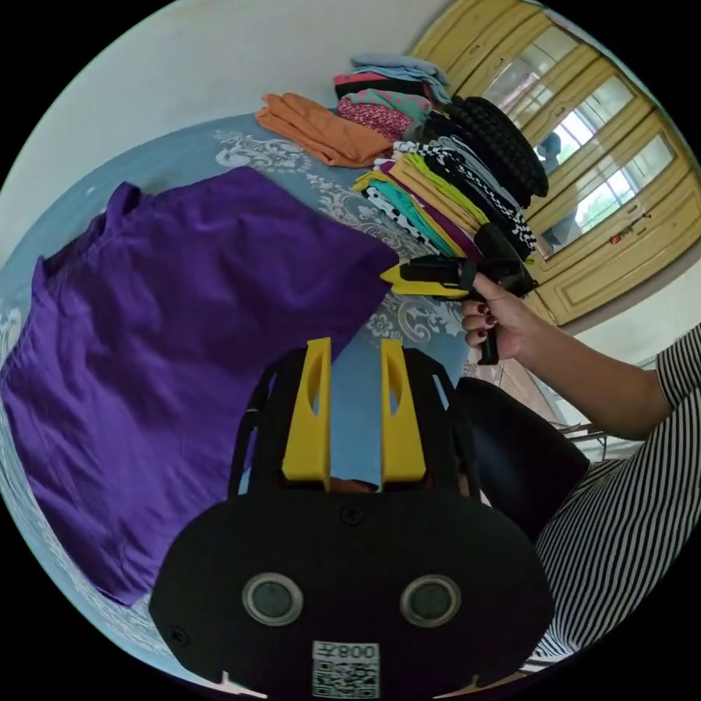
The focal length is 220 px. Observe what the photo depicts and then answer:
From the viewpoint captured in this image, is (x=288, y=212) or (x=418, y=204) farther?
(x=418, y=204)

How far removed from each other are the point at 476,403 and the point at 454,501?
419 millimetres

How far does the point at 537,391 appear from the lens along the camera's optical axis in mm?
1705

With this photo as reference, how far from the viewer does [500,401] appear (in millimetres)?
384

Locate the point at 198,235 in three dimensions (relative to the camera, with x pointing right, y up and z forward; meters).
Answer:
(-0.268, 0.201, 0.300)

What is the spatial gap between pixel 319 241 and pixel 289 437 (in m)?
0.36

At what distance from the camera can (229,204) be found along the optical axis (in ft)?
1.13

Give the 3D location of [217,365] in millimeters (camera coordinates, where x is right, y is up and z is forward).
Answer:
(-163, -18, 241)

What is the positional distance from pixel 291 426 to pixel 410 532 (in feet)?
0.17

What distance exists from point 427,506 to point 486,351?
0.27 metres

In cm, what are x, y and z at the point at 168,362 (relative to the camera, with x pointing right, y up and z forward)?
(-22.7, -1.5, 21.8)

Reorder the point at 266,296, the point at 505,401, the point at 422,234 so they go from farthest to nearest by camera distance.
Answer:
the point at 422,234 → the point at 505,401 → the point at 266,296

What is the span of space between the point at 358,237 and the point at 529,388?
2193mm

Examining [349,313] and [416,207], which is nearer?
[349,313]

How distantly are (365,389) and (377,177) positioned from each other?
556 mm

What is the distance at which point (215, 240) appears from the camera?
0.31 metres

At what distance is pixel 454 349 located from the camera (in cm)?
42.7

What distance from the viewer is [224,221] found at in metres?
0.33

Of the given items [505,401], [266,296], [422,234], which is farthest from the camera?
[422,234]

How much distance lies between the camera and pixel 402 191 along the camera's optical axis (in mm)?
480

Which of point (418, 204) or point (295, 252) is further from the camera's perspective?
point (418, 204)

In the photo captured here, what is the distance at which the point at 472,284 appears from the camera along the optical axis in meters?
0.23

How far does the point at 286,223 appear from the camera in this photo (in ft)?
1.15
